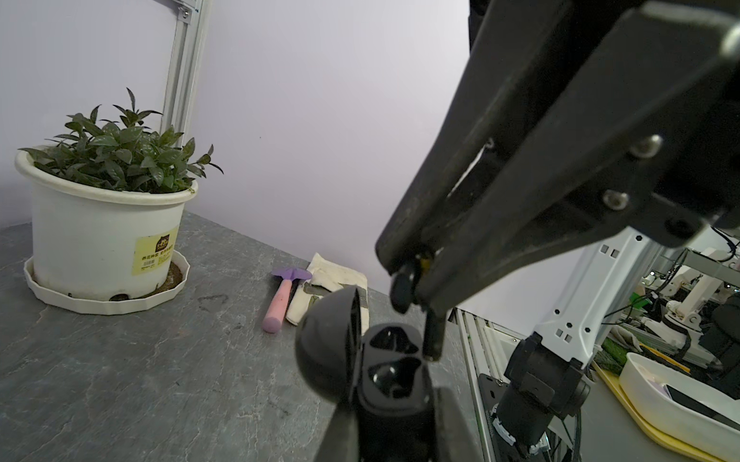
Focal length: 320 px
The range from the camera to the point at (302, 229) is 74.7 centimeters.
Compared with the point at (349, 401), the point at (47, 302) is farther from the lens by 29.4 centimeters.
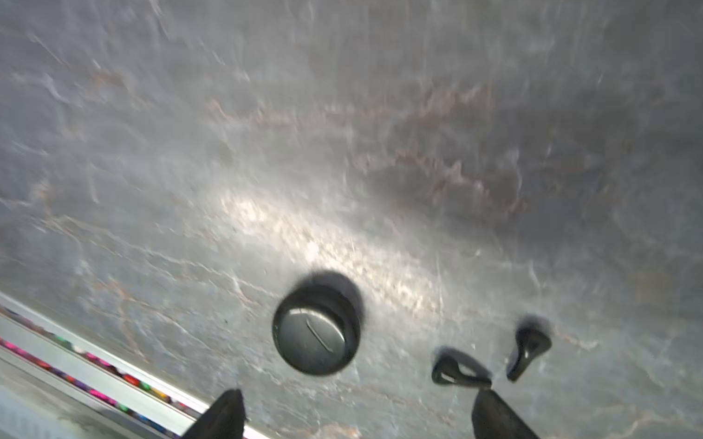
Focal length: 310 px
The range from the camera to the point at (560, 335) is 15.8 centimeters.
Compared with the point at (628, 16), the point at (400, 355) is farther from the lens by 5.4 centimeters.
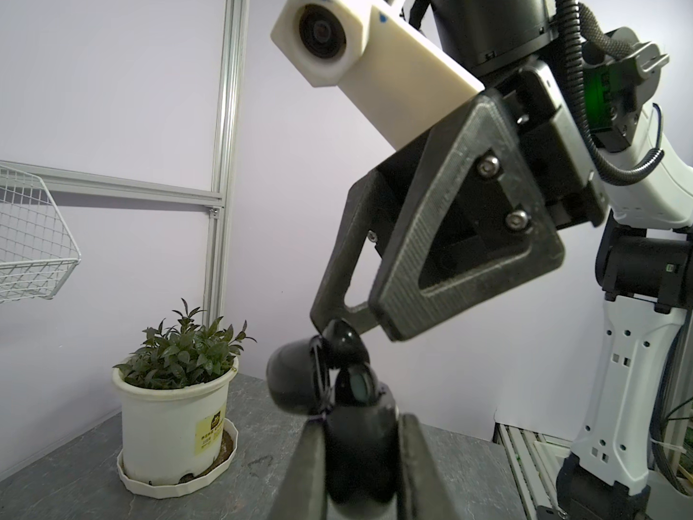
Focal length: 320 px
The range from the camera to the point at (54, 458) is 48.3 centimeters.
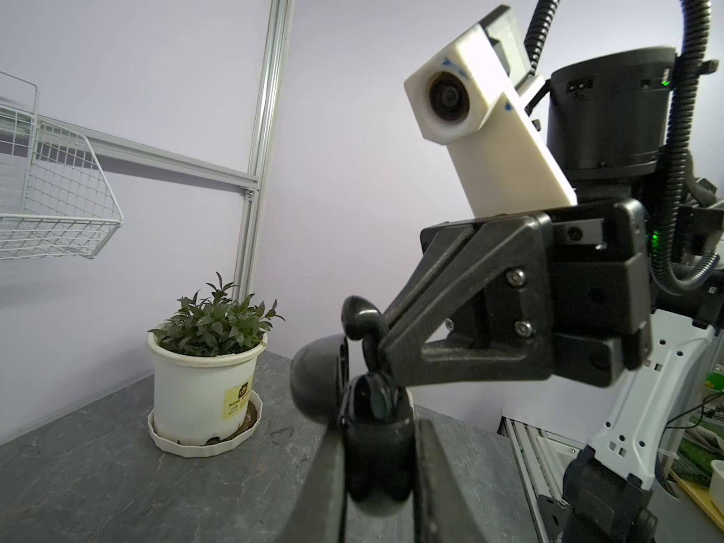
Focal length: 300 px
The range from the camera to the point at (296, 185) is 78.8 centimeters.
